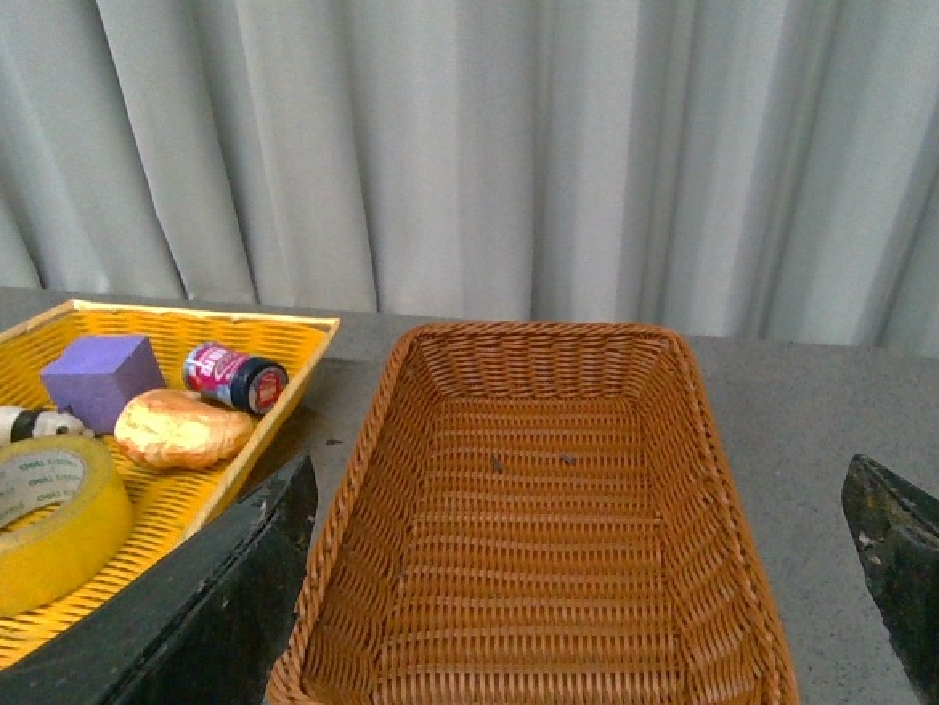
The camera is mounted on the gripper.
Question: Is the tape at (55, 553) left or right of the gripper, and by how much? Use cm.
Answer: 27.8 cm left

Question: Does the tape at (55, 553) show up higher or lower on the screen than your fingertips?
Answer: Lower

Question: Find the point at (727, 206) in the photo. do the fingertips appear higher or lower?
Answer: Lower

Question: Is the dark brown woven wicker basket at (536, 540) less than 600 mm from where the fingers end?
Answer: Yes

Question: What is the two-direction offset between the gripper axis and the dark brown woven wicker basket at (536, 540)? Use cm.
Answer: 0.6 cm right, then 25.6 cm down

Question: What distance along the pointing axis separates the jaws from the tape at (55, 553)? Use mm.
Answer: 178 mm

